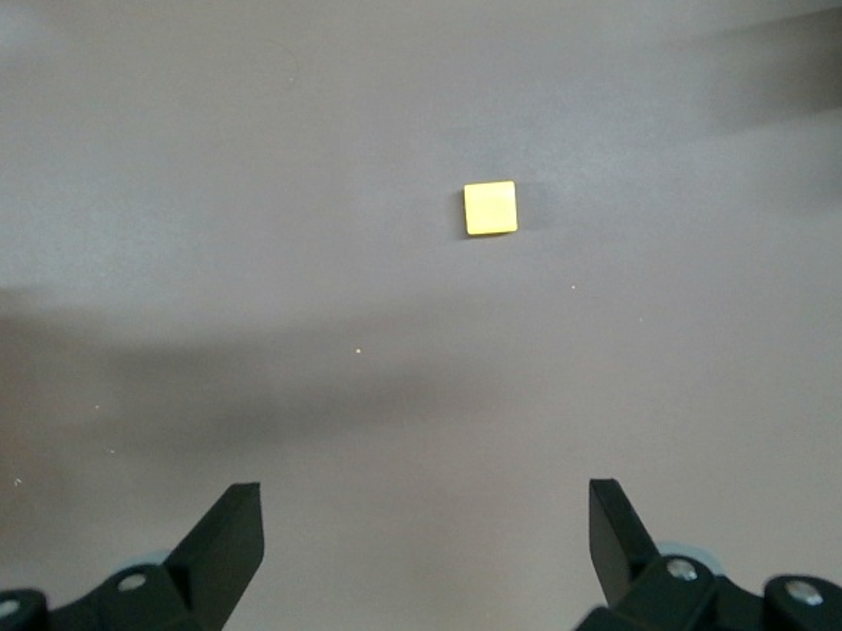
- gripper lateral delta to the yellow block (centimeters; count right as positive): +4.3
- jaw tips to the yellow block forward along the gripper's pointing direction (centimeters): 40.4
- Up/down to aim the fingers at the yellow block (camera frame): up
